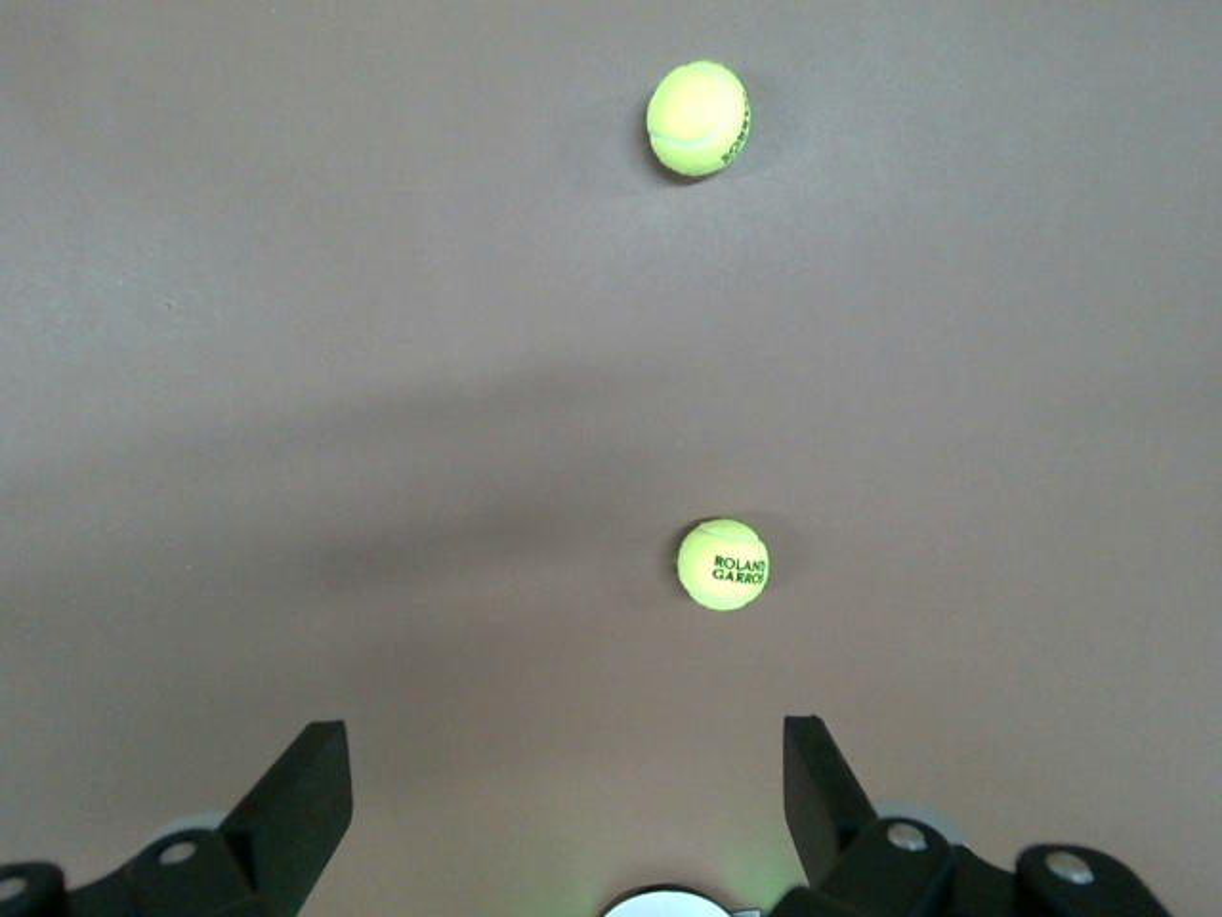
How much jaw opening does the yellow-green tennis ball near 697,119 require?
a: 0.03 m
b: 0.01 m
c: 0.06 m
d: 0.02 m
c
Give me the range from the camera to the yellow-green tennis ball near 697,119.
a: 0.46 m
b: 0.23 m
a
